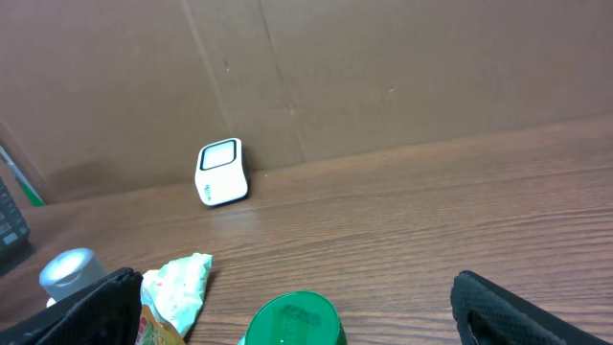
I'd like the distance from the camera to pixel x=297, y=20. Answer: I'd estimate 538mm.
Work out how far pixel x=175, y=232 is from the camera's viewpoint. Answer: About 535mm from the camera.
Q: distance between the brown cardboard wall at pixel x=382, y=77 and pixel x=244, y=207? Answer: Straight line: 339mm.
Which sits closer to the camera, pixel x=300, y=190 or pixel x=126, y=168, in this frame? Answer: Pixel x=300, y=190.
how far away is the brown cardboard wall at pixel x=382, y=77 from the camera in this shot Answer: 556mm or so.
